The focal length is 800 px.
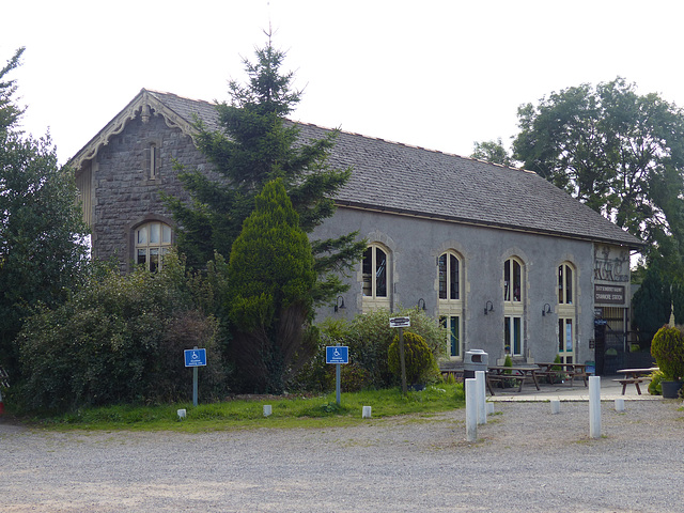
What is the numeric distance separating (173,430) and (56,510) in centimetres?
613

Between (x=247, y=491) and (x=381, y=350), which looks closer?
(x=247, y=491)

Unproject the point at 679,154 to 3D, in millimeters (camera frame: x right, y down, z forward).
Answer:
(16465, -4984, 39031)

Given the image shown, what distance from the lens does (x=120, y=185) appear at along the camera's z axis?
73.6 ft

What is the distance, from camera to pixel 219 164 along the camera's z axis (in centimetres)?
1820

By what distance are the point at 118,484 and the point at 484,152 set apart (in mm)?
40920

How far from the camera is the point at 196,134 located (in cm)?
1966

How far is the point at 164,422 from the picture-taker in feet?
45.3

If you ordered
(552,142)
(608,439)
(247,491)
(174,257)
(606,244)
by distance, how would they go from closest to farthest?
(247,491)
(608,439)
(174,257)
(606,244)
(552,142)

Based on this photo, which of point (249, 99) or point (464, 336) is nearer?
point (249, 99)

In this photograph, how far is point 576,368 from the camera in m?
27.8

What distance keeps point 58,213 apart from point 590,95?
3086cm

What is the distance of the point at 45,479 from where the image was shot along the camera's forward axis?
8.81m

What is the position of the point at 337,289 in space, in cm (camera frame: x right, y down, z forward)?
(-11, 73, 1795)

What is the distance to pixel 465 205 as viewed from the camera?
26.0 metres

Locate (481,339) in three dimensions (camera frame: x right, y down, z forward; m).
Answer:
(4.48, 2.66, 25.69)

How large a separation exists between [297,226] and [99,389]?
17.4ft

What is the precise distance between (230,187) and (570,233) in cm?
1433

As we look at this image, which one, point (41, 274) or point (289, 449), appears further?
point (41, 274)

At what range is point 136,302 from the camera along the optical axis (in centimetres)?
1529

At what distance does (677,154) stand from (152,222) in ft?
91.3

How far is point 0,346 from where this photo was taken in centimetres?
1727

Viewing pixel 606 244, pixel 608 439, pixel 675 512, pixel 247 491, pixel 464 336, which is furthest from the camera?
pixel 606 244
